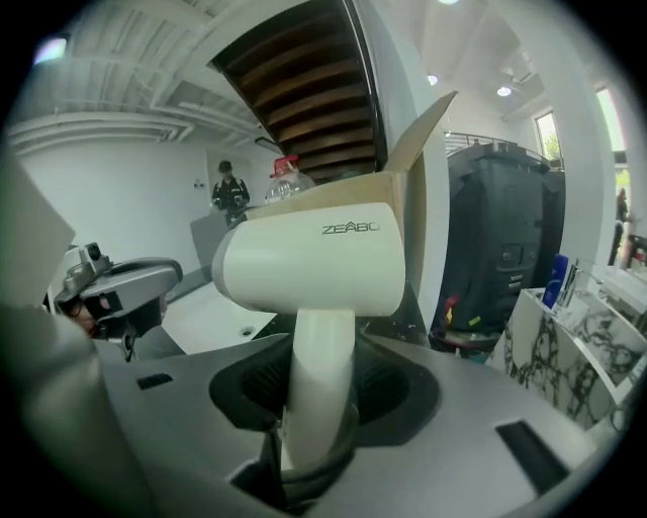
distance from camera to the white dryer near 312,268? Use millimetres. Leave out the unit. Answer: 76
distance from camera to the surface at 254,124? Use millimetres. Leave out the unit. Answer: 1901
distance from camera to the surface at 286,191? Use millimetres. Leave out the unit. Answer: 615
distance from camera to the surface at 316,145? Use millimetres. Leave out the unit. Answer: 1783
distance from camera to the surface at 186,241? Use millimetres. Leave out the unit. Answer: 1774
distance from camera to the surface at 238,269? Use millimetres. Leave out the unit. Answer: 93
